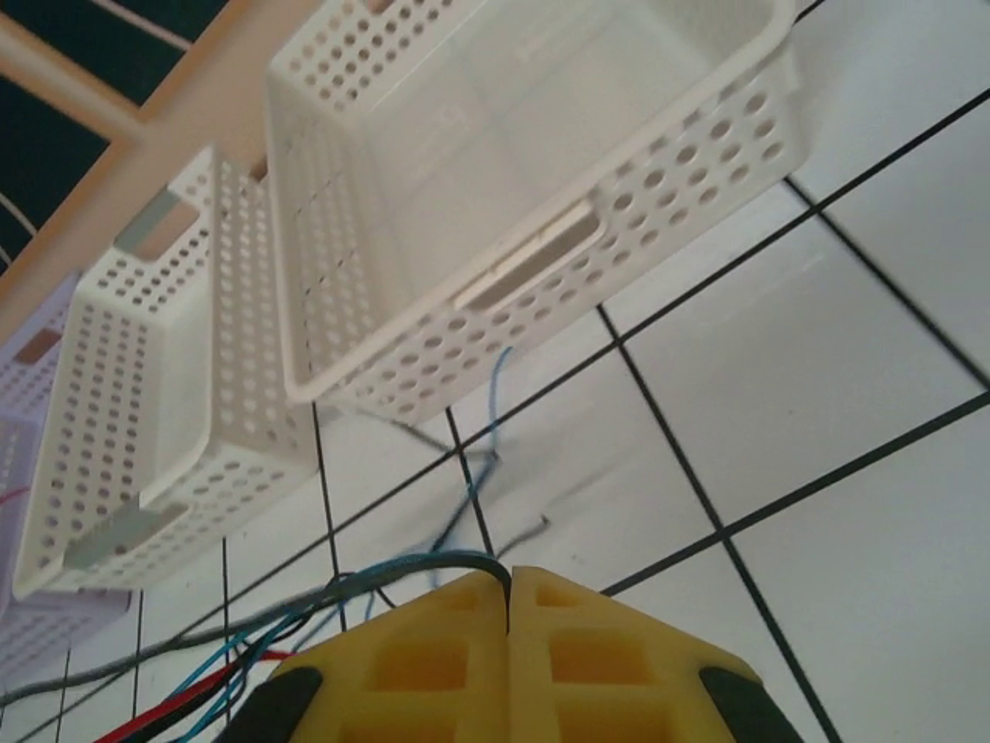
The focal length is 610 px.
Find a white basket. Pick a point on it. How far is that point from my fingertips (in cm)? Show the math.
Where the fingertips would meet: pixel (508, 603), depth ≈ 9.3 cm
White basket: pixel (174, 440), depth ≈ 50.2 cm
Forward = object depth - fingertip depth = 50.2 - 9.3 = 40.9 cm
Right of the fingertips ≈ -26.7 cm
Down from the fingertips ≈ 1.7 cm
Distance = √(forward² + right² + down²) = √(40.9² + (-26.7)² + 1.7²) = 48.9 cm
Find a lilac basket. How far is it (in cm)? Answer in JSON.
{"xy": [39, 626], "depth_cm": 42.0}
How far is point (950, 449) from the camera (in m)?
0.20
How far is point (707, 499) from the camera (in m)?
0.24
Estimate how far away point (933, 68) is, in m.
0.25
